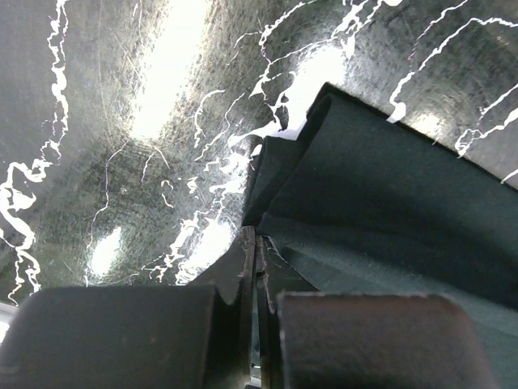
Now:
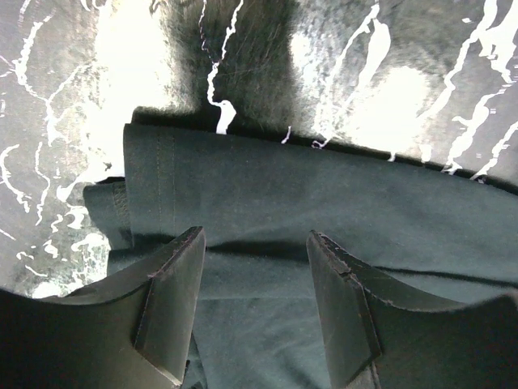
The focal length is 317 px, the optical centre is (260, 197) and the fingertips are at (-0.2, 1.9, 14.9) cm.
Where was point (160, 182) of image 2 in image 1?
[339, 146]
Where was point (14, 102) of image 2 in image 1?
[244, 56]
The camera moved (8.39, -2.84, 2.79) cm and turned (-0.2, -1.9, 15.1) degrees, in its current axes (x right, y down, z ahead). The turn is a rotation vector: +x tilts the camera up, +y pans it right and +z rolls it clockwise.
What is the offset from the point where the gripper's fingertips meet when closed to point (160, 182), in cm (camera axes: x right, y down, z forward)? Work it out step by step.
In image 1: (339, 146)
Lens distortion: small
With the camera's turn undone = (339, 146) rotated by (0.2, 1.9, -15.1) degrees = (334, 124)
Disparity in x = 334 - 160 = 174 px
Pixels from centre = 334 - 260 = 74 px
Depth = (focal length * move right - pixels from centre * move ahead) / disparity = (317 * 8.39 - 74 * 2.79) / 174 = (2659.63 - 206.46) / 174 = 2453.17 / 174 = 14.1 cm
Right of the camera = (x - centre x) * depth / focal length = (160 - 260) * 14.1 / 317 = -4.4 cm
Down from the camera = (y - centre y) * depth / focal length = (182 - 197) * 14.1 / 317 = -0.7 cm
From the fingertips = (right, down, depth) - fingertips = (-4.4, -0.7, 14.1) - (-0.2, 1.9, 14.9) = (-4.2, -2.6, -0.8) cm
Is that point where the fingertips would close? no
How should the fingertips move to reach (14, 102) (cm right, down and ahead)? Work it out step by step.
In image 1: (244, 56)
Lens distortion: small
With the camera's turn undone = (244, 56) rotated by (0.2, 1.9, -15.1) degrees = (218, 63)
Disparity in x = 218 - 14 = 204 px
Pixels from centre = 218 - 260 = -42 px
Depth = (focal length * move right - pixels from centre * move ahead) / disparity = (317 * 8.39 - (-42) * 2.79) / 204 = (2659.63 - (-117.18)) / 204 = 2776.81 / 204 = 13.6 cm
Right of the camera = (x - centre x) * depth / focal length = (14 - 260) * 13.6 / 317 = -10.6 cm
Down from the camera = (y - centre y) * depth / focal length = (102 - 197) * 13.6 / 317 = -4.1 cm
From the fingertips = (right, down, depth) - fingertips = (-10.6, -4.1, 13.6) - (-0.2, 1.9, 14.9) = (-10.4, -6.0, -1.3) cm
Is that point where the fingertips would close? no
